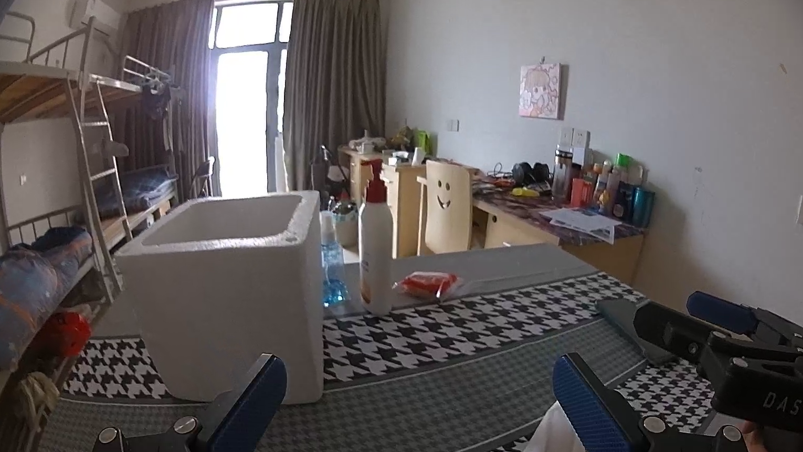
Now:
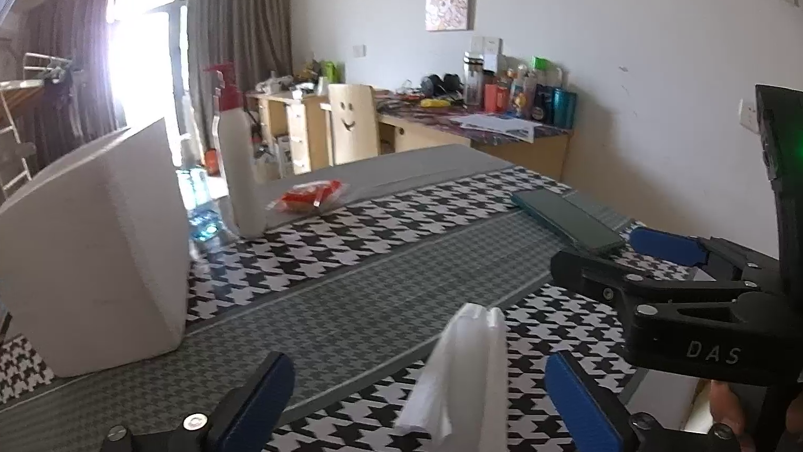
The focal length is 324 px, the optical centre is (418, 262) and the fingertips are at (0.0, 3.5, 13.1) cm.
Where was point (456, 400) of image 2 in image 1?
out of view
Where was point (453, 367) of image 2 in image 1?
[550, 443]
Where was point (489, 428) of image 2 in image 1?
out of view
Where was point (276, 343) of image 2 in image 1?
[411, 411]
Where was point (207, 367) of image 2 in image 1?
[348, 422]
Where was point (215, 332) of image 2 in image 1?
[354, 393]
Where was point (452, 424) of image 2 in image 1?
out of view
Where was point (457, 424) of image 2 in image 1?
out of view
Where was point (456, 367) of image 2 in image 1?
[552, 443]
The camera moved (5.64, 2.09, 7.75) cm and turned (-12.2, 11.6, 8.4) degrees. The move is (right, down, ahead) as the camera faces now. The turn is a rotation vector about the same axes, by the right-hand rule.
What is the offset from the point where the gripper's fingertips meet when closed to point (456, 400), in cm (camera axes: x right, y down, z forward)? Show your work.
Same point in image 1: out of view, so can't triangulate
Depth ≈ 17.2 cm
Right of the camera ≈ 2.2 cm
Down from the camera ≈ 7.9 cm
From the fingertips = (right, down, depth) - fingertips = (2.2, 7.9, 17.2) - (0.0, 3.5, 13.1) = (2.2, 4.4, 4.1) cm
Between the fingers? no
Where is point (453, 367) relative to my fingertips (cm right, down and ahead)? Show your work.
Same point in image 1: (550, 443)
Lens distortion: too large to triangulate
Depth ≈ 19.3 cm
Right of the camera ≈ 2.2 cm
Down from the camera ≈ 6.5 cm
From the fingertips = (right, down, depth) - fingertips = (2.2, 6.5, 19.3) - (0.0, 3.5, 13.1) = (2.2, 3.0, 6.2) cm
Between the fingers? no
